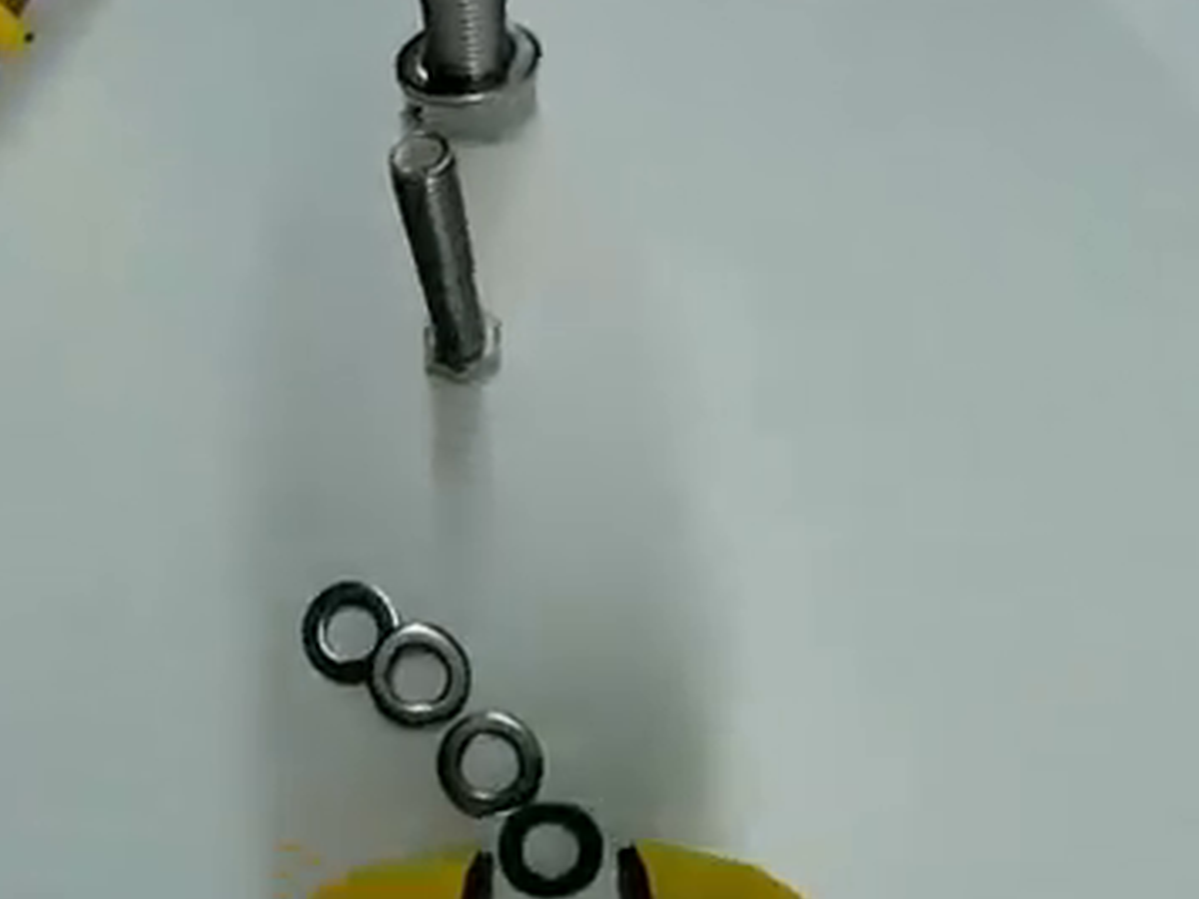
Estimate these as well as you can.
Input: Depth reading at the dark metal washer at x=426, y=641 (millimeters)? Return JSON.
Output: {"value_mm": 139}
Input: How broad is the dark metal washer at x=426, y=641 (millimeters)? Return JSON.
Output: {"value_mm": 20}
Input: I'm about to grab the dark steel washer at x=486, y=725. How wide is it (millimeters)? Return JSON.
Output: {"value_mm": 20}
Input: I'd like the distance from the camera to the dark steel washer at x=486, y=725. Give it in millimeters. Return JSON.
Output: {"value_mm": 135}
